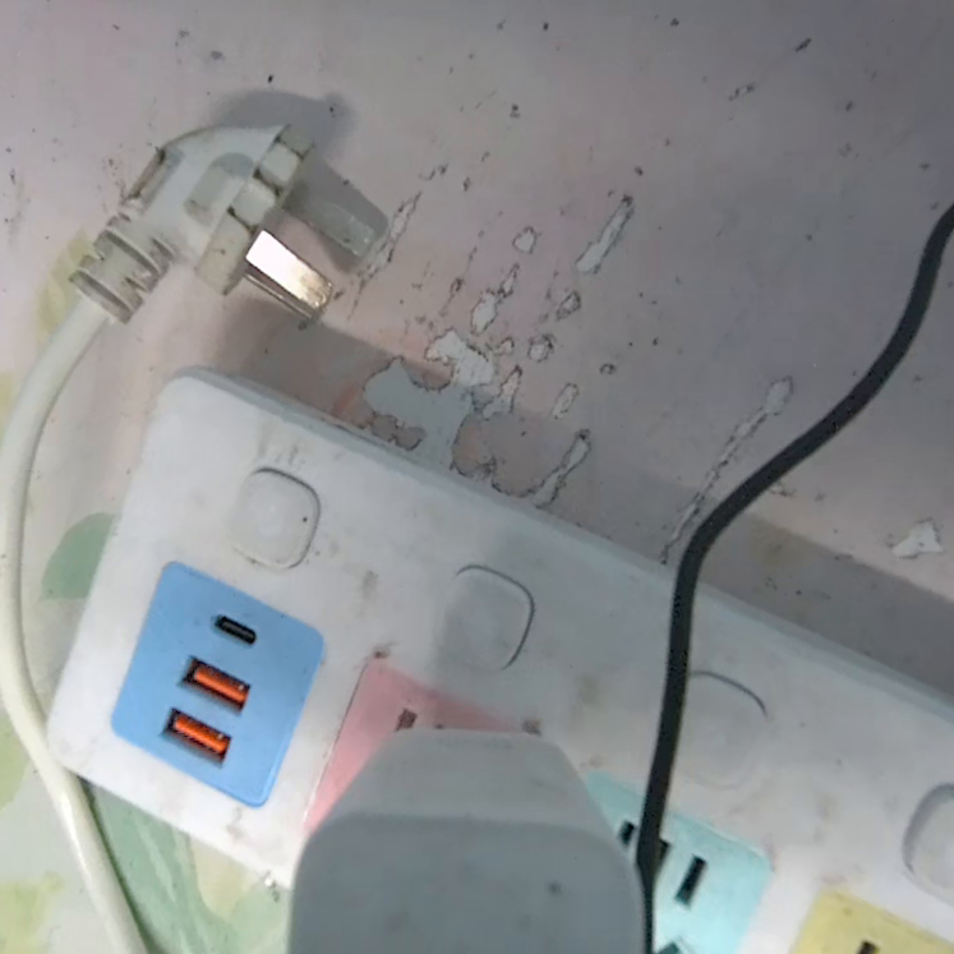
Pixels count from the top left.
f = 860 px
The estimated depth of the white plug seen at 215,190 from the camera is 0.158 metres.
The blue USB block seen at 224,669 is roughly 0.034 metres across.
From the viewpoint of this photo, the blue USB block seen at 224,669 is 0.161 metres away.
